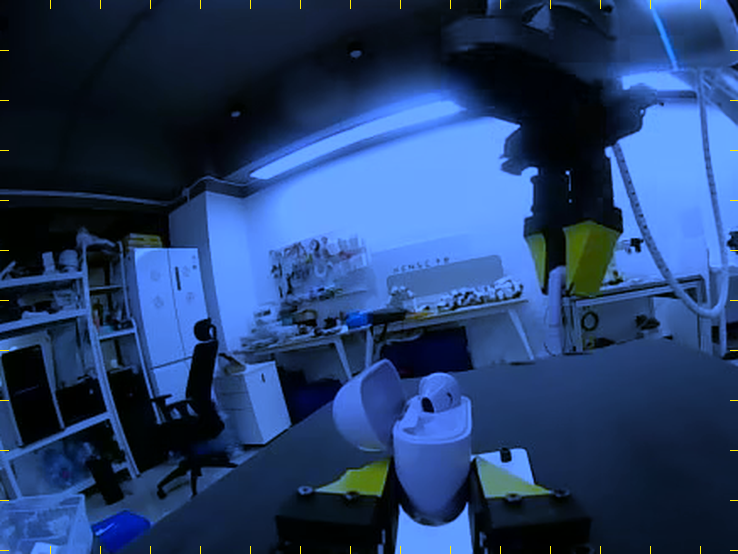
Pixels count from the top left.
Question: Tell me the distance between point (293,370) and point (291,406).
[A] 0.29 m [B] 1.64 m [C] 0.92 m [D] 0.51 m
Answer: [D] 0.51 m

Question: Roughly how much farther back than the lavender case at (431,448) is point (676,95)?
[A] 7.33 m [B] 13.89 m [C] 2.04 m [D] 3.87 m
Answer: [C] 2.04 m

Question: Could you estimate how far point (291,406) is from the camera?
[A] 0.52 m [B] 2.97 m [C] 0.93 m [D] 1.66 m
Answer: [B] 2.97 m

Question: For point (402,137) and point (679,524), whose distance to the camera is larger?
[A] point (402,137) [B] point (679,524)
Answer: [A] point (402,137)

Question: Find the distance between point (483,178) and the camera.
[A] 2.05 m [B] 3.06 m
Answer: [B] 3.06 m

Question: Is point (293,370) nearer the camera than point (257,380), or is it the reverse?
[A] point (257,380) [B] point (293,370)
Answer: [A] point (257,380)

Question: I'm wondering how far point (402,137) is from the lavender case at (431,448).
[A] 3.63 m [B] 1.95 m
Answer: [A] 3.63 m

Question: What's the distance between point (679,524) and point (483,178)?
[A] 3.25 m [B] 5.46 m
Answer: [A] 3.25 m

